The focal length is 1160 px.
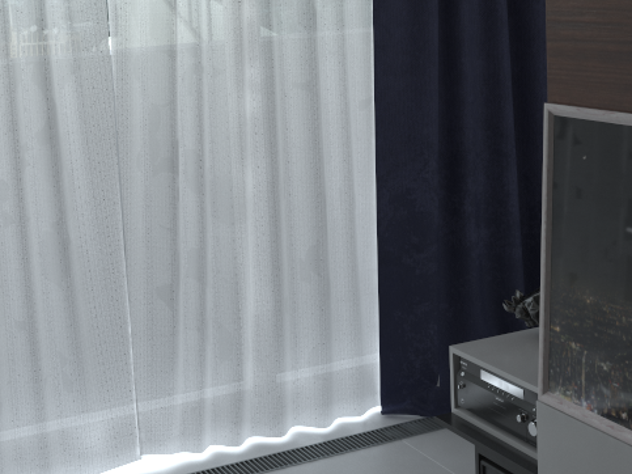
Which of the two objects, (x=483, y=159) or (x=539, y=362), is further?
(x=483, y=159)

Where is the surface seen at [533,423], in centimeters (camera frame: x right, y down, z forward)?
(52, 45, 295)

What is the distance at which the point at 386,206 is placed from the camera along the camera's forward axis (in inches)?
156

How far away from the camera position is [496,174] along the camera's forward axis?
412 cm

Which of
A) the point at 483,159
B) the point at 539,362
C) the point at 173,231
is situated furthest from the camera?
the point at 483,159

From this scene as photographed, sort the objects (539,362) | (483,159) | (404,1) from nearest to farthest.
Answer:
(539,362)
(404,1)
(483,159)

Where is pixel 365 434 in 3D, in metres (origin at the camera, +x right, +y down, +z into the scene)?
(0.16, 0.65, 3.95)

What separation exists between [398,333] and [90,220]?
3.91 feet

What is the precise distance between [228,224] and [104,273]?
1.42ft

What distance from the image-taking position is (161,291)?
362 centimetres

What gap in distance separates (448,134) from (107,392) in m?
1.45

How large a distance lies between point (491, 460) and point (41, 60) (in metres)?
1.64

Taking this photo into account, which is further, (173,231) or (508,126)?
(508,126)

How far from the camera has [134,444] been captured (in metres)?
3.68

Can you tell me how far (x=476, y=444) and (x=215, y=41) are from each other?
144 centimetres

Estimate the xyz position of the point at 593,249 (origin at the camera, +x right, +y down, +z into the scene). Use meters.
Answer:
(0.60, 0.02, 2.62)

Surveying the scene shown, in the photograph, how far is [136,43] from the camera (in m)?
3.47

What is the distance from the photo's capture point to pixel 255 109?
3690 mm

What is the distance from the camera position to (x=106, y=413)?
362 centimetres

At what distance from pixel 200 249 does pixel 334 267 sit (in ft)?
1.71

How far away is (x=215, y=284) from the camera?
375 centimetres

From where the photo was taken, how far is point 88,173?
3.44 m
